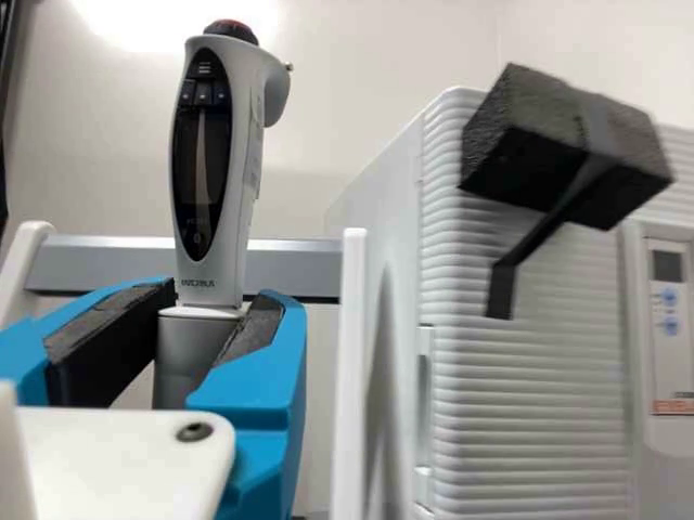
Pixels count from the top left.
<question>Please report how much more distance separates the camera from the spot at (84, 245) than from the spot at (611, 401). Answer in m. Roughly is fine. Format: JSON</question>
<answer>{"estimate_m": 0.09}</answer>
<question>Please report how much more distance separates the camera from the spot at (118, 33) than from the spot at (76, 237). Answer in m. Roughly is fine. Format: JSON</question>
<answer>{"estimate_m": 0.75}</answer>
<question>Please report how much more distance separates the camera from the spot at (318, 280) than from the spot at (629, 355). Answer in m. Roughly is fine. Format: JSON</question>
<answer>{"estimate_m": 0.06}</answer>
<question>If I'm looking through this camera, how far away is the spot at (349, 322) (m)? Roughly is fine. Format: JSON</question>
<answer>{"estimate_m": 0.35}</answer>
